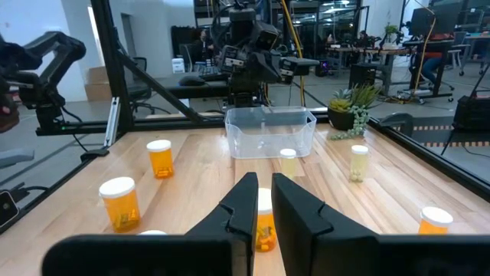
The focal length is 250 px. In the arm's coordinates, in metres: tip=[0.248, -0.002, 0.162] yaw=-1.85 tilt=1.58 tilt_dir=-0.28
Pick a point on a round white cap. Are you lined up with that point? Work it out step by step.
Round white cap: at (118, 187)
Going straight down, the gripper lands: below the picture
Offset right in the picture ≈ -0.182 m
Offset up in the picture ≈ 0.194 m
Picture right, in the arm's axes = (cos(yaw), sin(yaw)) = (cos(-1.85), sin(-1.85)) = (-0.276, -0.961)
Picture up, in the arm's axes = (-sin(yaw), cos(yaw)) = (0.961, -0.276)
Move = offset right · picture right + offset up · picture up = -0.182 · (-0.276, -0.961) + 0.194 · (0.961, -0.276) = (0.237, 0.121) m
Target = tip + move = (0.248, -0.002) + (0.237, 0.121) = (0.485, 0.119) m
Length of the move = √(0.237² + 0.121²) = 0.266 m
Lined up (within 0.02 m)? 0.266 ≥ 0.02, so no
